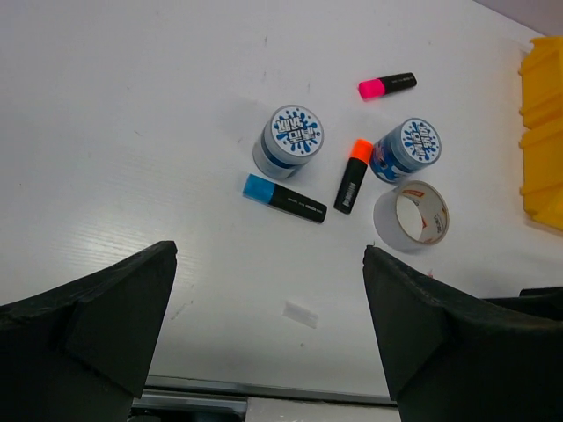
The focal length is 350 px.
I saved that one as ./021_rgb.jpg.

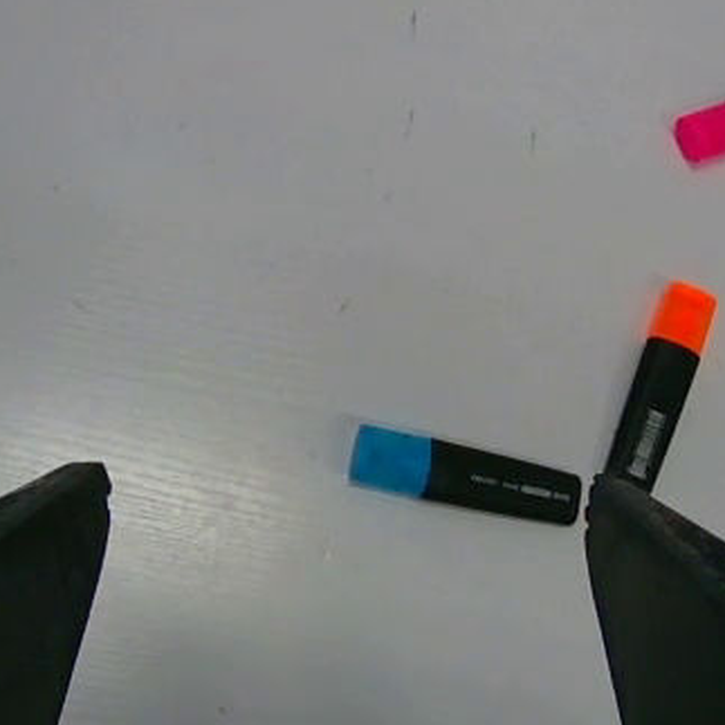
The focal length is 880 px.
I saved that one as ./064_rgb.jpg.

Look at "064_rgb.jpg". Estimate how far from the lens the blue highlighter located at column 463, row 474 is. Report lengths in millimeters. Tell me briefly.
Approximately 385 millimetres.
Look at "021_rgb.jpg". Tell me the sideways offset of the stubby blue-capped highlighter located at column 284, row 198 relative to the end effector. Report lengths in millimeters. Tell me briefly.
Best guess: 8 millimetres to the right.
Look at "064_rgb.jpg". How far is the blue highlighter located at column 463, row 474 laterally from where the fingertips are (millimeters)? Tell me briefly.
42 millimetres to the right.
